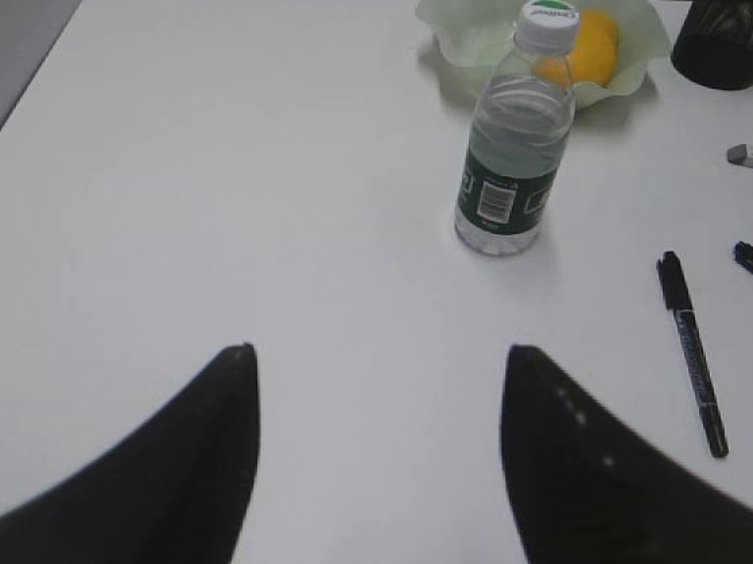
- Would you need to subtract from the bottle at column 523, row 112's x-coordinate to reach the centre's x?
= yes
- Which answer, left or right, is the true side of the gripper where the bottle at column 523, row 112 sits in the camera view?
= right
